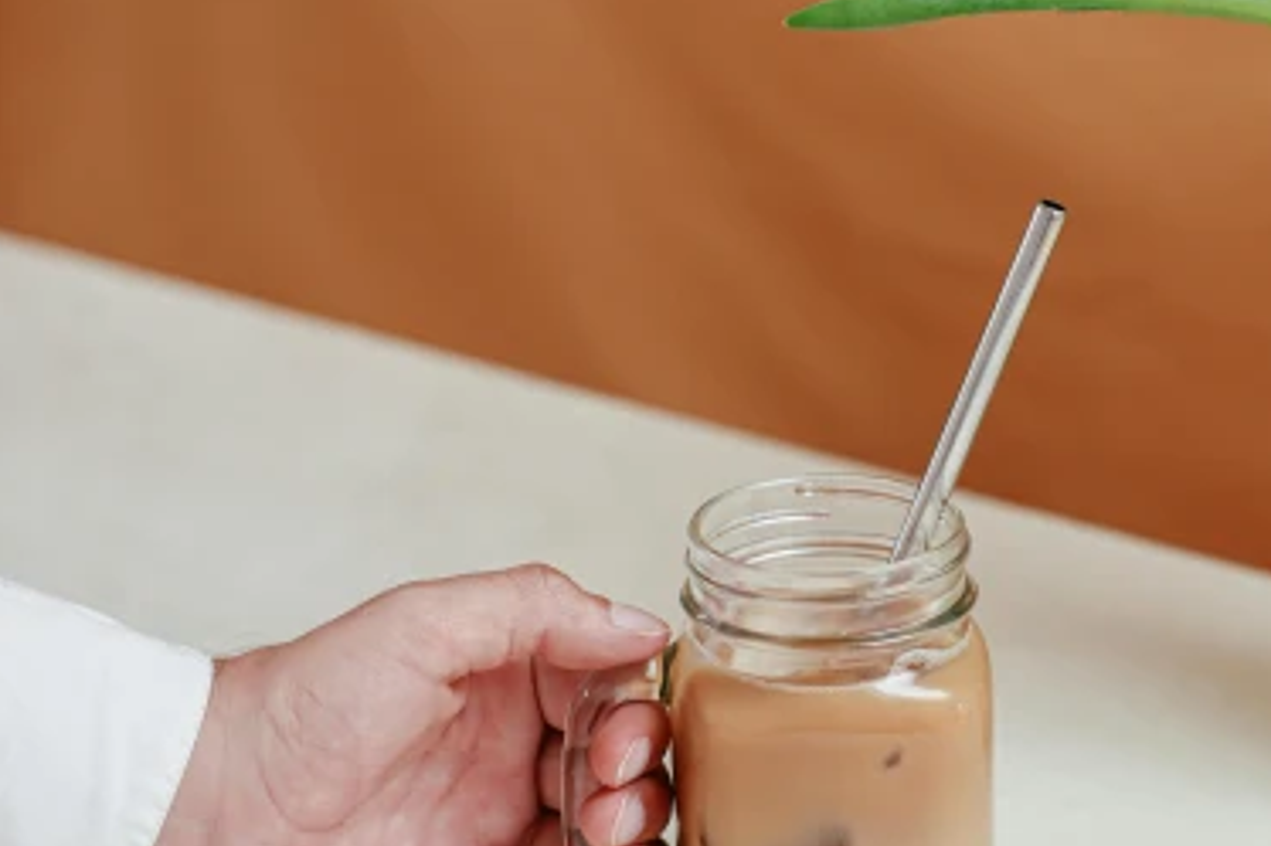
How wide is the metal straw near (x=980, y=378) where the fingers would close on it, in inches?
Something like 0.3 in.

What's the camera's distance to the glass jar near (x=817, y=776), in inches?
Its depth is about 42.5 in.

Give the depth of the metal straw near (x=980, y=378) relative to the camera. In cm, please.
111.2 cm.

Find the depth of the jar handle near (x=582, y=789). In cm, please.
Somewhere near 112.6 cm.

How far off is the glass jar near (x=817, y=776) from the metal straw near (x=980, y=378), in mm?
That's roughly 104 mm.

